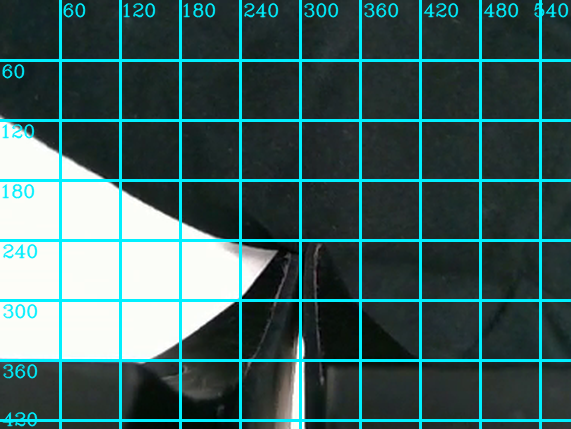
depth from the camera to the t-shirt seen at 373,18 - 13.4cm
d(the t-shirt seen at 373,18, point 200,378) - 9.5cm
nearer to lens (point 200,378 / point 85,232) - point 200,378
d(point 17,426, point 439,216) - 12.7cm
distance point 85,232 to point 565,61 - 12.5cm
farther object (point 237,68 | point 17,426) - point 237,68
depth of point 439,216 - 14.7cm
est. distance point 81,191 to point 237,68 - 4.9cm
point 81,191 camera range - 14.8cm
